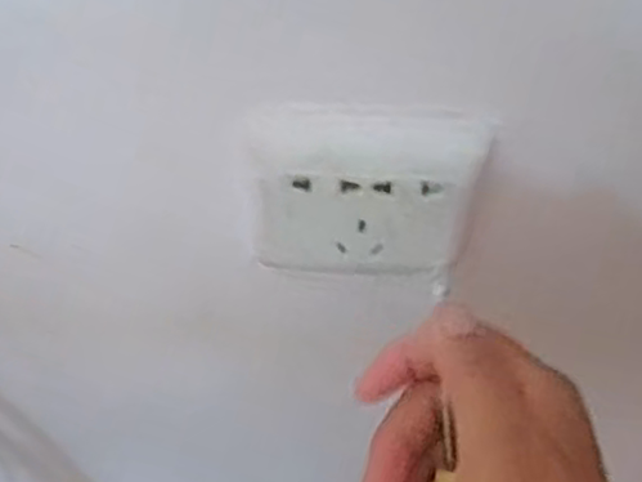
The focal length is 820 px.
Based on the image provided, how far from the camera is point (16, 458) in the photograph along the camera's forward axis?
561 mm

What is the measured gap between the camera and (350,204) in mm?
300

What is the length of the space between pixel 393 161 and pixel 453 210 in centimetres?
3.2

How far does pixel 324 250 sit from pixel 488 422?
99mm

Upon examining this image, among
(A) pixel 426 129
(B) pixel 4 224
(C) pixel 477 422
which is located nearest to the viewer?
(C) pixel 477 422

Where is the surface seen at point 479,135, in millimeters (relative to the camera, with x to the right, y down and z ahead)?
(53, -35, 276)

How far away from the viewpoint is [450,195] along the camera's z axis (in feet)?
0.96

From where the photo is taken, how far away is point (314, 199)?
298mm

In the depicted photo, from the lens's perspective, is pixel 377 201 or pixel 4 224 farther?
pixel 4 224

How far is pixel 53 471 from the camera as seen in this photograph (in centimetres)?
58.2

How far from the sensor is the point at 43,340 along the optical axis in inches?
26.54

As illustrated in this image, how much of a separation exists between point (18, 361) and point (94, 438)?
3.59 inches

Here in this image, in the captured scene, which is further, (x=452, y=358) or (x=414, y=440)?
(x=414, y=440)

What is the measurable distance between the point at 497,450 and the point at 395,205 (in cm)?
9.4

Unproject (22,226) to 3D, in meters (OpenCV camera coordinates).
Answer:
(-0.239, -0.012, 0.651)

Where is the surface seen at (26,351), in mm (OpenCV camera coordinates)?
(-245, 91, 676)

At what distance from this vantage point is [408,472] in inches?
11.55

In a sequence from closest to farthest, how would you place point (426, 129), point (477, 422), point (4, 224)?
1. point (477, 422)
2. point (426, 129)
3. point (4, 224)

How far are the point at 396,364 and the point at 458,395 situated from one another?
0.04m

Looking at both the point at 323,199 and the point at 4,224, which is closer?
the point at 323,199

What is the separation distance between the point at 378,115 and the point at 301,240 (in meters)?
0.06

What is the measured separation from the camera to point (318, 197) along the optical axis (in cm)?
29.7

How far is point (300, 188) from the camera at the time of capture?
0.29 meters
